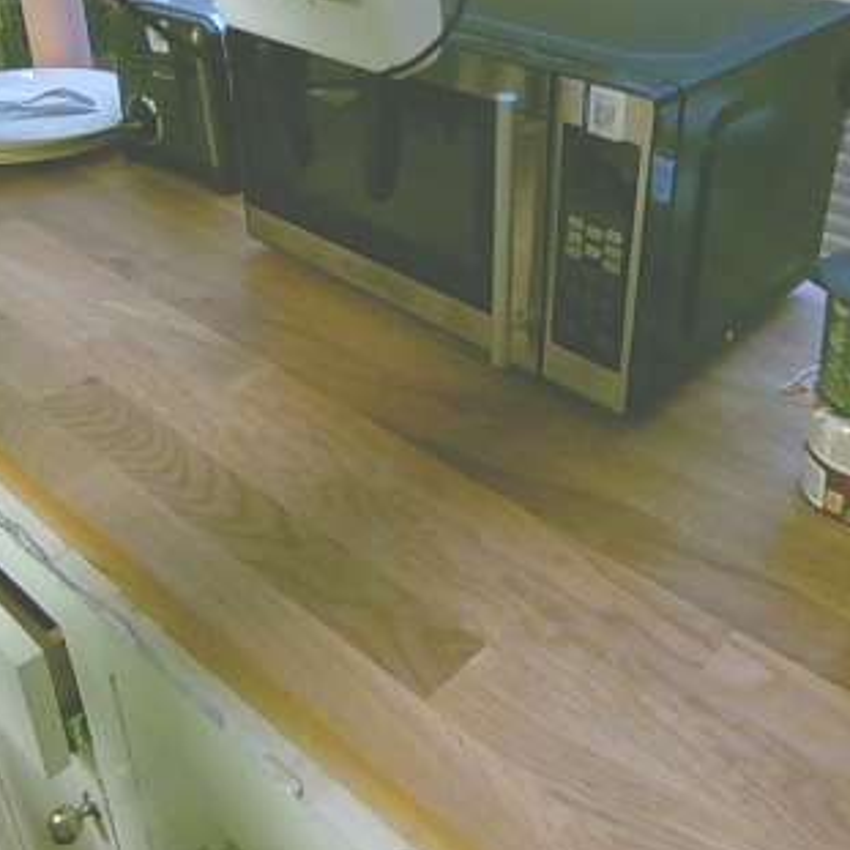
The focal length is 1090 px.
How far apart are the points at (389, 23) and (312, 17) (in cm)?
7.8
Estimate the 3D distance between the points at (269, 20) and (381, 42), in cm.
11.6
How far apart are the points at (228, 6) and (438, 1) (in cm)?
18.1
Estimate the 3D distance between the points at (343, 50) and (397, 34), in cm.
5.7
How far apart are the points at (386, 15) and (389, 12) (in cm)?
0.2
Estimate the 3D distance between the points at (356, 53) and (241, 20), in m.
0.124
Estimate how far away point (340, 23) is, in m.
0.638
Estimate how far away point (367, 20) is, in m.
0.617
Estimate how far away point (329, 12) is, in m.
0.641
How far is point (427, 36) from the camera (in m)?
0.617
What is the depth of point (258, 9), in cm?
69.9
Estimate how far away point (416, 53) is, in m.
0.615
